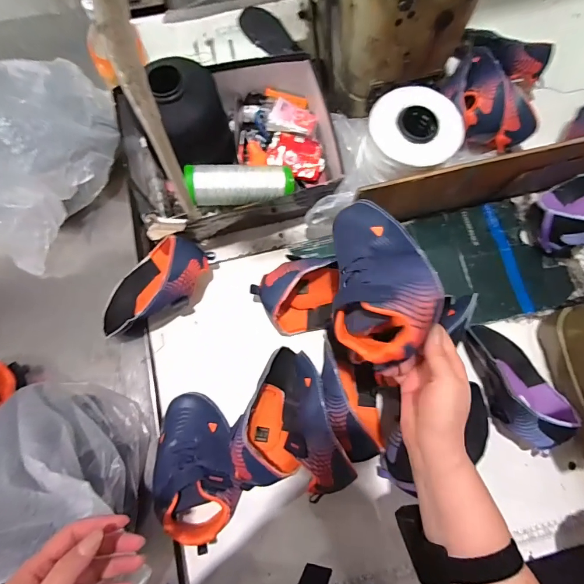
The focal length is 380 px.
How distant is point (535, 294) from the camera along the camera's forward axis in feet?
2.065

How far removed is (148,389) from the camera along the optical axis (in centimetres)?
57.5

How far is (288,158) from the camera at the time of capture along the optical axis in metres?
0.651

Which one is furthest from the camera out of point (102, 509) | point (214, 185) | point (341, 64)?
point (341, 64)

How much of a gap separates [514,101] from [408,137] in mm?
231

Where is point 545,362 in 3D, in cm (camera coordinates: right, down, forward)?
(40.1, 11.1, 58.6)

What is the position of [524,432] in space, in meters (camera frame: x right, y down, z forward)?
(0.316, 0.191, 0.502)

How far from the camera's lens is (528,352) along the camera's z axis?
59.2 cm

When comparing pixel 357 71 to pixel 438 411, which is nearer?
pixel 438 411

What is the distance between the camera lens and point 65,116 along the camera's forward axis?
1.815 feet

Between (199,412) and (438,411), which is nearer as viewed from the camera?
(438,411)

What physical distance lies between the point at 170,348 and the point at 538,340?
58.7cm

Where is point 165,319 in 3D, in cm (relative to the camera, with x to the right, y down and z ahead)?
(-20.1, 4.4, 59.9)

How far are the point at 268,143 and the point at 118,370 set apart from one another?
1.469 feet

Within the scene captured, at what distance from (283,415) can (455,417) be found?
0.277 meters

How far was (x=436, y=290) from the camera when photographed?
0.355 m

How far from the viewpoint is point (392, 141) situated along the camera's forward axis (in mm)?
532

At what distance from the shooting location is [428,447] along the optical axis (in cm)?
34.6

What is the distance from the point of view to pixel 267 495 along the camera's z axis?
54.2 cm

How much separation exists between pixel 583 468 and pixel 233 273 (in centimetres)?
61.0

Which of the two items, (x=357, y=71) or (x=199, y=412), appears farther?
(x=357, y=71)

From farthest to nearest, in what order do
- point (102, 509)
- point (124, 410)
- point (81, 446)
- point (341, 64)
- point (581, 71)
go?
point (581, 71) > point (341, 64) > point (124, 410) > point (81, 446) > point (102, 509)

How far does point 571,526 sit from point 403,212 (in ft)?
1.710
